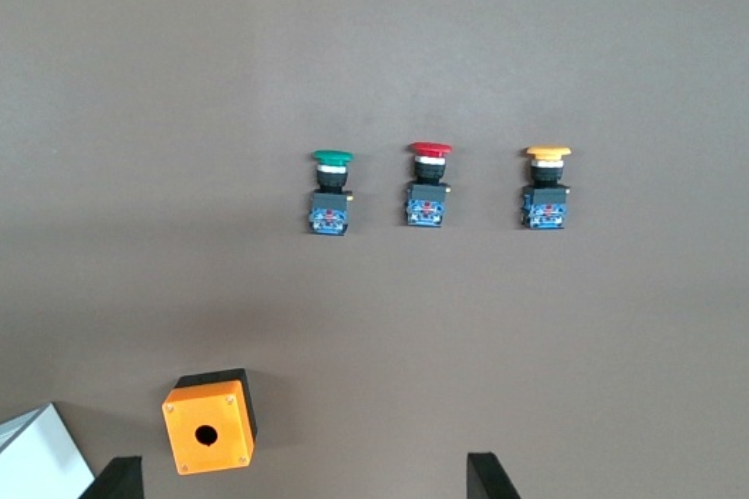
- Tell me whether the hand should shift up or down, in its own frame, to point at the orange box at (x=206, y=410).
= down
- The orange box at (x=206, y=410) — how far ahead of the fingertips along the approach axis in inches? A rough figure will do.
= 14
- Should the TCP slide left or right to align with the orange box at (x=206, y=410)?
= left
